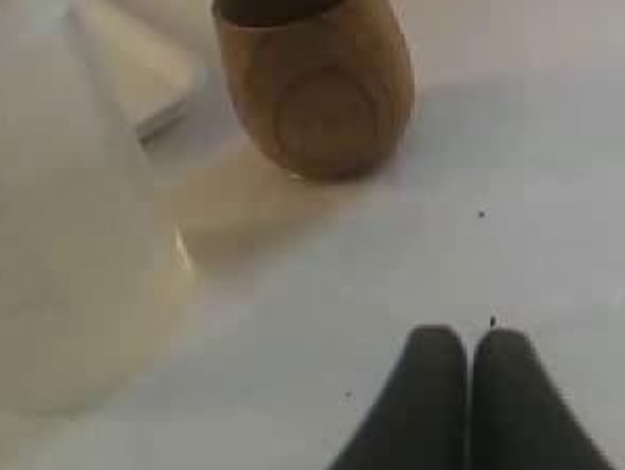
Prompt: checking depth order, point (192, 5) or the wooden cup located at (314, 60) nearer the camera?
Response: the wooden cup located at (314, 60)

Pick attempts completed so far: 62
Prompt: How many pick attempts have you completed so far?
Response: 62 pick attempts

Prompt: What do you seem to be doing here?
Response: Possibly reaching for something on the surface

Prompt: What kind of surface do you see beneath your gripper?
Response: It is a plain, pale surface with a few small dark specks on it.

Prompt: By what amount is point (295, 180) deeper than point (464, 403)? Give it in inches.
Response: approximately 15.1 inches

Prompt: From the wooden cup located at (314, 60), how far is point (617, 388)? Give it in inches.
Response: approximately 7.1 inches

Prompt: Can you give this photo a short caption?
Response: A gripper hovers over a pale surface with a rounded wooden cup and a cloudy translucent container.

